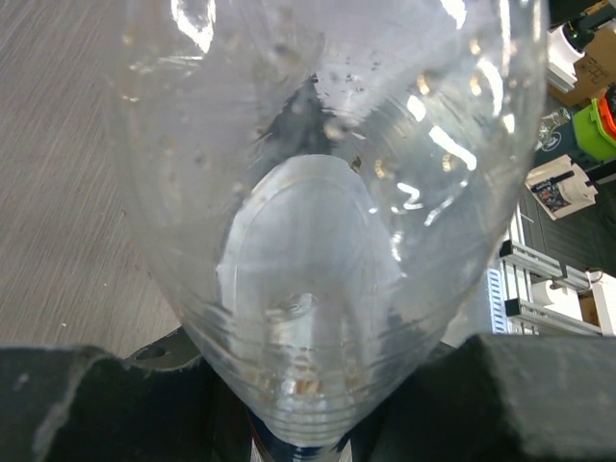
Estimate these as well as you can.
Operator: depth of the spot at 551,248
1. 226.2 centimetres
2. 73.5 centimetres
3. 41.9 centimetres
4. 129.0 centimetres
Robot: 1
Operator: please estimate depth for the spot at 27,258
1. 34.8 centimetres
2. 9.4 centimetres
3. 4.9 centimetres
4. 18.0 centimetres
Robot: 1
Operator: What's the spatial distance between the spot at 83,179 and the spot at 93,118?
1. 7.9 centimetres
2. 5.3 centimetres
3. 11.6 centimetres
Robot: 1
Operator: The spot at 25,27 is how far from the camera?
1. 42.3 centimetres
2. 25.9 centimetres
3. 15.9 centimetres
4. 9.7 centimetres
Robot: 1
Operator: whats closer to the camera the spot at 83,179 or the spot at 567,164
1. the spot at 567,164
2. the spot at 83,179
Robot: 2
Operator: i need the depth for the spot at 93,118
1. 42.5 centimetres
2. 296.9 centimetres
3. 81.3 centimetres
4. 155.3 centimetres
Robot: 1
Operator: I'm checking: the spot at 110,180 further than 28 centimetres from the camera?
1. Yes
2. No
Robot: 1
